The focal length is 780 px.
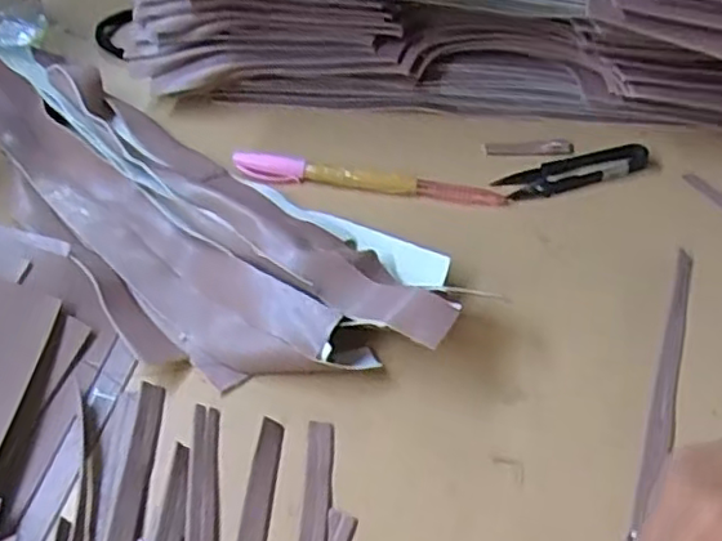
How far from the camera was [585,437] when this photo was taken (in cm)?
34.9

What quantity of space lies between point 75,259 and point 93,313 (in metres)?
0.034

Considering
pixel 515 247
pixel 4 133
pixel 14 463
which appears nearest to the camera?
pixel 14 463

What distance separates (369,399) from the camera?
0.361 metres

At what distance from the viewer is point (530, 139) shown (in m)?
0.493

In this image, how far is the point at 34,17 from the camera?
0.585 metres

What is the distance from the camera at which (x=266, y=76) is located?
1.674 feet

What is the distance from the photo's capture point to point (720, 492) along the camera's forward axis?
0.710ft

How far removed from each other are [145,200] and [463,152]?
0.199 meters

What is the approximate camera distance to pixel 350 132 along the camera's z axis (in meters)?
0.505

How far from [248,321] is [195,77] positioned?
0.204m

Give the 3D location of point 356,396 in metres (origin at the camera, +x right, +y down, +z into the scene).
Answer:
(-0.002, 0.059, 0.362)

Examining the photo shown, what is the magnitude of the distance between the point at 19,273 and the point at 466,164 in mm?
266

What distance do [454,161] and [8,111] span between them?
0.284 m

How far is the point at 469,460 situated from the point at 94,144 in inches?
11.17

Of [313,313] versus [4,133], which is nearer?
[313,313]

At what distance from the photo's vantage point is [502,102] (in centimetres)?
50.5

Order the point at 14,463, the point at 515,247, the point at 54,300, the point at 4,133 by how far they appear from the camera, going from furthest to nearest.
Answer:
the point at 4,133 → the point at 515,247 → the point at 54,300 → the point at 14,463

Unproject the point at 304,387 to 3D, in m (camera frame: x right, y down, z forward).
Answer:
(-0.026, 0.054, 0.363)

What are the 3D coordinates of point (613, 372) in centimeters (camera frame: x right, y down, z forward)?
(12.4, 5.0, 37.6)

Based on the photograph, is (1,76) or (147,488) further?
(1,76)

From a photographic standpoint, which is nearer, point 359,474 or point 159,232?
point 359,474

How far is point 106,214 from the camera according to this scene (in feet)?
1.448
